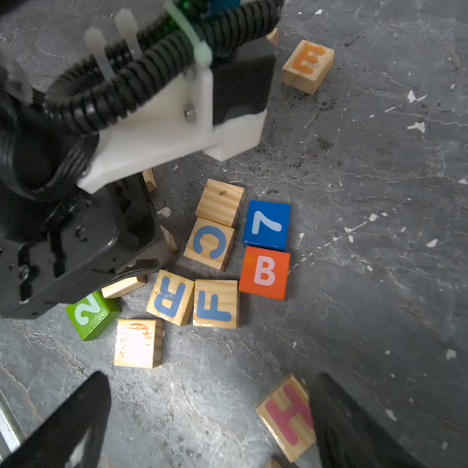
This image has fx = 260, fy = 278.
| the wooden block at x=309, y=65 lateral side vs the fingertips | Right. |
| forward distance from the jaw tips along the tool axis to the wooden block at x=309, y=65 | 17.8 cm. |
